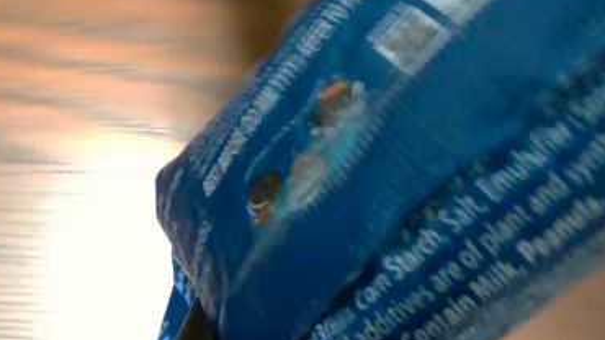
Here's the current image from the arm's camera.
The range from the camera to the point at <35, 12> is 15.1 cm.
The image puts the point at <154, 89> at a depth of 16.3 cm.
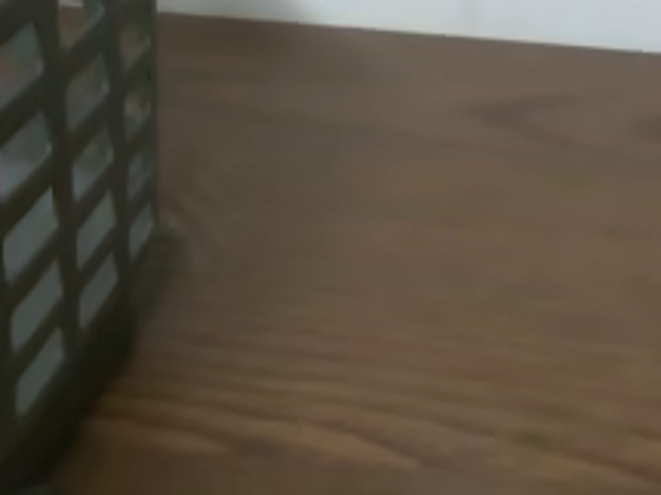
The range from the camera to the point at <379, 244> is 43.4 cm.
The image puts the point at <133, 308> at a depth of 37.8 cm.
